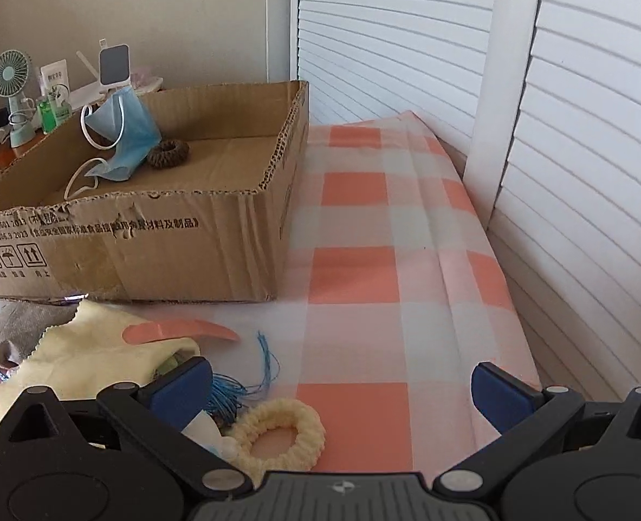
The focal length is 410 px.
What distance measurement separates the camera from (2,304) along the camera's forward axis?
23.9cm

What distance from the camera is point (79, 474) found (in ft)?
0.174

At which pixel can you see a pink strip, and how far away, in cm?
[178,331], 20.2 cm

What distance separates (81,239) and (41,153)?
187 millimetres

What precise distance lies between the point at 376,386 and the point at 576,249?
19.8cm

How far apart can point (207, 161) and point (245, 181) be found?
0.068 m

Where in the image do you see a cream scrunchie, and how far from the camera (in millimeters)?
(279, 431), 173 millimeters

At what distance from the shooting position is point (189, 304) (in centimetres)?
23.9

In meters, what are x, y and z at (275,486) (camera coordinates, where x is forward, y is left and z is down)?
(0.057, 0.008, 0.036)

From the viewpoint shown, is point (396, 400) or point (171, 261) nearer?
point (396, 400)

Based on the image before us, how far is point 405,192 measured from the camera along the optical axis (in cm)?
33.7

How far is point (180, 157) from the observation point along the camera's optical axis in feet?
1.194

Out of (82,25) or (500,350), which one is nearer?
(500,350)

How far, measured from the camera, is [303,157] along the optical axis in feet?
1.191

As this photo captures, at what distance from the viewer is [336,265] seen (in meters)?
0.265

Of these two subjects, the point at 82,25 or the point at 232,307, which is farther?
the point at 82,25

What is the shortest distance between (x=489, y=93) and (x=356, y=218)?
0.168m

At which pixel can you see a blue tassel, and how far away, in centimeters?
(240,391), 18.1 centimeters

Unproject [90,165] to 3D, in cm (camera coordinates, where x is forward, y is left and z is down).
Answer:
(38.0, 25.1, -10.3)

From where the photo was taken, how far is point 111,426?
0.079m
